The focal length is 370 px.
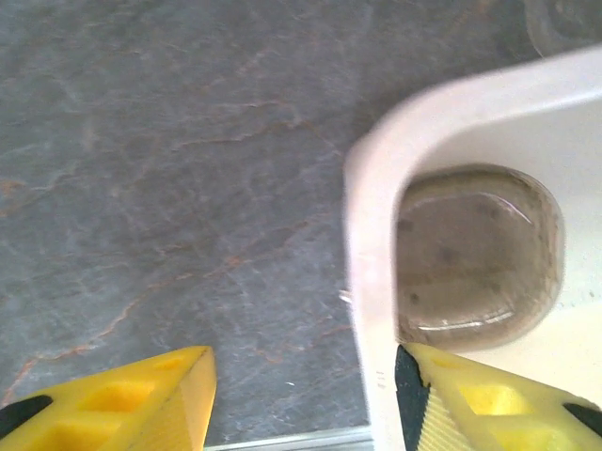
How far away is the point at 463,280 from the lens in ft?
1.006

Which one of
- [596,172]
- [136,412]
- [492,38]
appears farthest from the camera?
[596,172]

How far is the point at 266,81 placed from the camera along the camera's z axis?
269 mm

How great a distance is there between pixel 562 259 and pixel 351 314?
0.606 ft

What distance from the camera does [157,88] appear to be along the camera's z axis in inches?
10.57

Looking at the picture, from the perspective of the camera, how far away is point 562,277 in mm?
312

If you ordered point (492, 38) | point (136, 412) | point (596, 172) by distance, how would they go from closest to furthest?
1. point (136, 412)
2. point (492, 38)
3. point (596, 172)

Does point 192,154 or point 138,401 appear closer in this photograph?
point 138,401

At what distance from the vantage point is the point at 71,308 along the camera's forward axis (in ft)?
1.029

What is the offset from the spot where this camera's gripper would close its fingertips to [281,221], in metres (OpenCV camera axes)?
(-0.013, -0.039, 0.205)

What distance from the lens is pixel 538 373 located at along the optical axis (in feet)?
1.095

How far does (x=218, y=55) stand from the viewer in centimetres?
26.4

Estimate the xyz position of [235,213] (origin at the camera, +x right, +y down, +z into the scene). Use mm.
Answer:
(-48, -10, 296)

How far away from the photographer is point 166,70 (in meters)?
0.265

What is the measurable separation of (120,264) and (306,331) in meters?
0.167

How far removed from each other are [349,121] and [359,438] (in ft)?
0.983

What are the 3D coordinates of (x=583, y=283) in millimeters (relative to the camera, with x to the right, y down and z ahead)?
(251, 50, 320)

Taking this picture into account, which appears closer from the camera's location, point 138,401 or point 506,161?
point 138,401

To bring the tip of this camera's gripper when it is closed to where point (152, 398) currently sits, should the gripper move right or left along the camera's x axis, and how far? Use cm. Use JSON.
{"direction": "left", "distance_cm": 2.7}

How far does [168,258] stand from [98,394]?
243 mm

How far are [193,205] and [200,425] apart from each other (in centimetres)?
22.3

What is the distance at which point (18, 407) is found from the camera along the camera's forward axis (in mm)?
64

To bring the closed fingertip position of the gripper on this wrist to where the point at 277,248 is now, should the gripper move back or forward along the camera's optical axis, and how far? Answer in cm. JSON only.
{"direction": "forward", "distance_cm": 21.1}

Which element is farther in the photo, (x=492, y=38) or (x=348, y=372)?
(x=348, y=372)

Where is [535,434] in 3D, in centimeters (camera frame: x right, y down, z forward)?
(3.7, 3.3, 5.7)

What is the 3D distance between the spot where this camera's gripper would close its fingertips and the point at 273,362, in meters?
0.257
